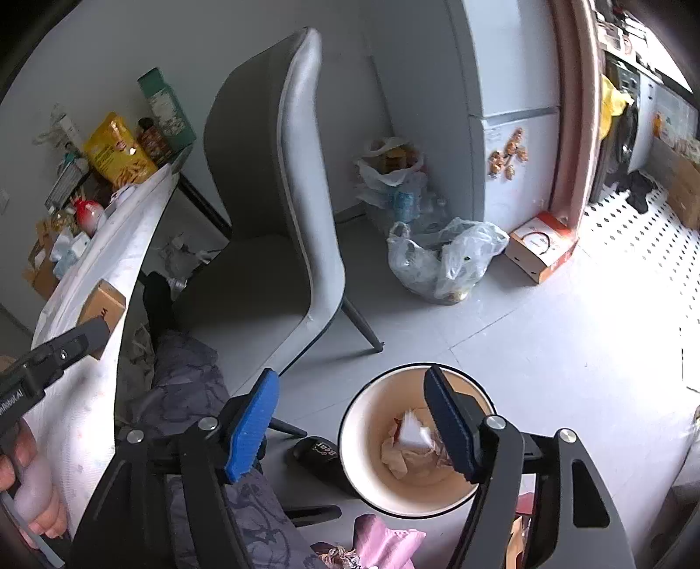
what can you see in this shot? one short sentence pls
A grey chair, a cluttered table, a round bin with some trash in it, plastic bags, a fridge and an orange and white box on the floor.
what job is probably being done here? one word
Cleaning
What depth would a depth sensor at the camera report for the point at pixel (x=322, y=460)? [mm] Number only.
656
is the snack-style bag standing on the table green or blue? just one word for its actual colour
Yellow
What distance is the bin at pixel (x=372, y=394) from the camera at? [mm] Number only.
413
